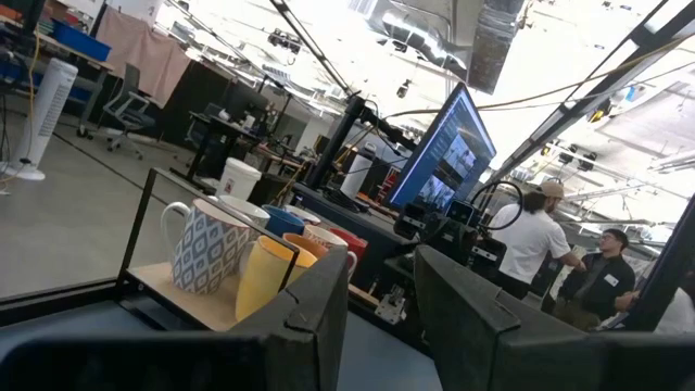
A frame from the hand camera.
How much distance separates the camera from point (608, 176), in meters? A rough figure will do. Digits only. 4.53
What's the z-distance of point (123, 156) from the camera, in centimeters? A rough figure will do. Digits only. 429
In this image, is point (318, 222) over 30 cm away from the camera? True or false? true
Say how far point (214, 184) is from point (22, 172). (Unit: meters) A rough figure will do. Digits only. 1.72
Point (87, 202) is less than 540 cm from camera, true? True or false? true
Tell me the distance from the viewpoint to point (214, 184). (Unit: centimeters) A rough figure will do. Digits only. 414
